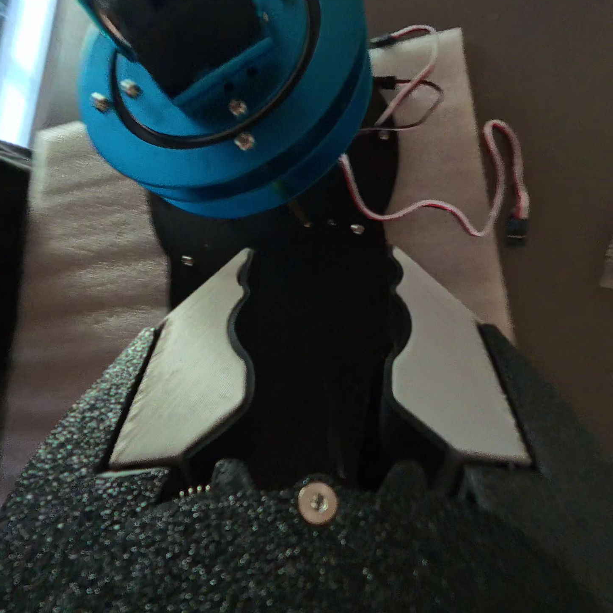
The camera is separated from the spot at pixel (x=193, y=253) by 206 mm.
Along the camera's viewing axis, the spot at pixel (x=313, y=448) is 171 mm out.
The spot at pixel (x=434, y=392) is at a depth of 73 mm.
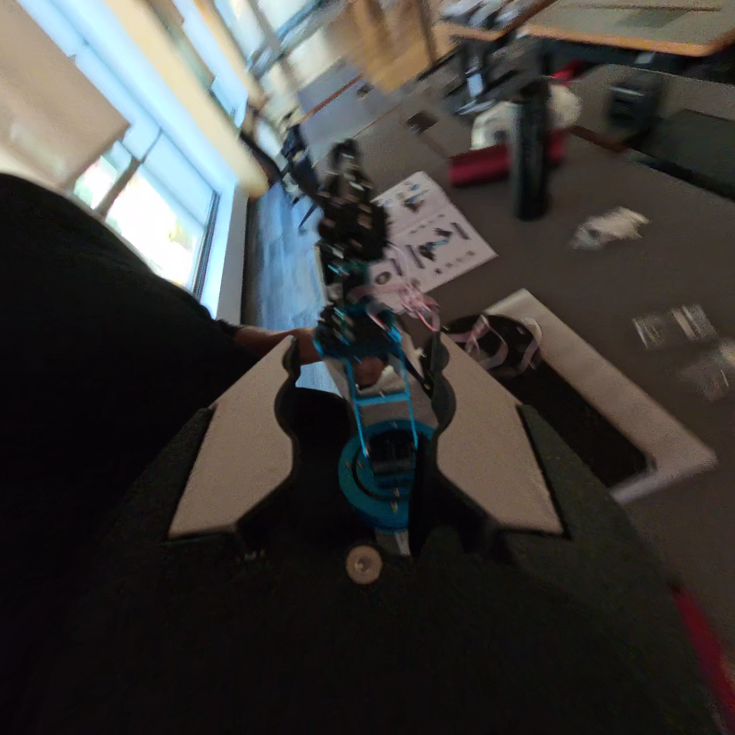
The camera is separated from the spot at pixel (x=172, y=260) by 2869 mm.
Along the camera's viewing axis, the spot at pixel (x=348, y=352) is 240 mm out.
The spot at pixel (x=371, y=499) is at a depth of 300 mm.
